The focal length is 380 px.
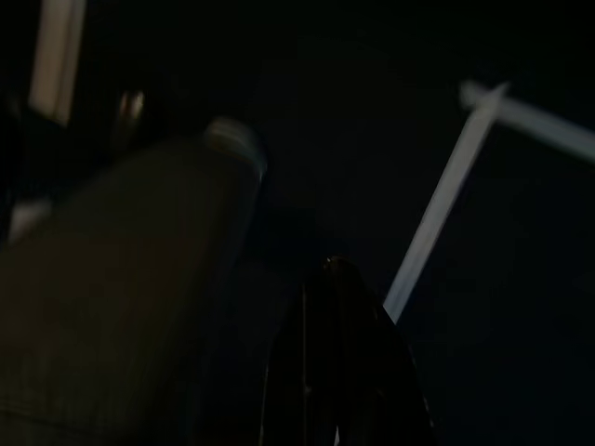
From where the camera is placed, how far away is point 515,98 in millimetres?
504

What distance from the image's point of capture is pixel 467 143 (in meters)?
0.512

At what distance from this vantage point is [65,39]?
0.502 meters

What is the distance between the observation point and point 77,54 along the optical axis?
1.648 ft

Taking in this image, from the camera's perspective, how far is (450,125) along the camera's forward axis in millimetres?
509

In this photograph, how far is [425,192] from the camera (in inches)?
20.60

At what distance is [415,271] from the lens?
538 millimetres

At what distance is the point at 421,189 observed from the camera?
0.523 m

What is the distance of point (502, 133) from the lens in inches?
20.08
